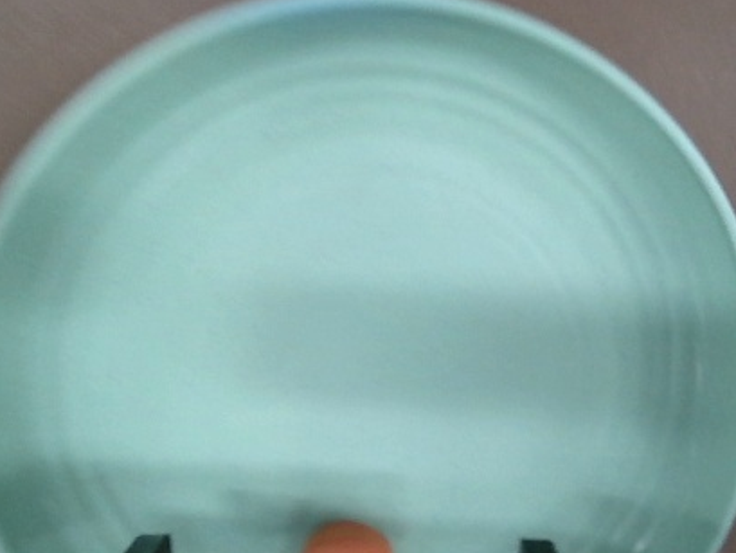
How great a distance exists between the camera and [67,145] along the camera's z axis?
0.156m

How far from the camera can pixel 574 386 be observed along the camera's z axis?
190 mm

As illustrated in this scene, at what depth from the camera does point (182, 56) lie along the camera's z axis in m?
0.154

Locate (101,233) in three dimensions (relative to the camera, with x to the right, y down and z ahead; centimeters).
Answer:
(-6.4, -1.0, 17.1)

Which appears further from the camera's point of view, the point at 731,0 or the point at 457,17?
the point at 731,0

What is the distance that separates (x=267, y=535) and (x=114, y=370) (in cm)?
6.2

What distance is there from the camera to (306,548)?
0.634ft

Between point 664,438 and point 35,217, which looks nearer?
point 35,217

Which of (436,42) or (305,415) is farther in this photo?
(305,415)

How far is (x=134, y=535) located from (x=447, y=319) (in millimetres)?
104

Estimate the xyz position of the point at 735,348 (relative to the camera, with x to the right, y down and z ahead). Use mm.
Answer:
(94, 18, 173)

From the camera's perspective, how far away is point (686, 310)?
0.179 metres

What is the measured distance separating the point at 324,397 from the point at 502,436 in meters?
0.051

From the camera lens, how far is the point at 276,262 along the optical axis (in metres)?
0.180

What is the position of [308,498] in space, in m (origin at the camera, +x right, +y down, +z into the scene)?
(-0.016, 0.062, 0.192)

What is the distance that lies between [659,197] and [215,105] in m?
0.110

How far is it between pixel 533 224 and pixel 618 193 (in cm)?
2.2

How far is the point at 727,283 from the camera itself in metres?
0.169

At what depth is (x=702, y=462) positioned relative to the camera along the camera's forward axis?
0.597 feet

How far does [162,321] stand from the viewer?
17.9 centimetres

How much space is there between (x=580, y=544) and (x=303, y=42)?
0.154m
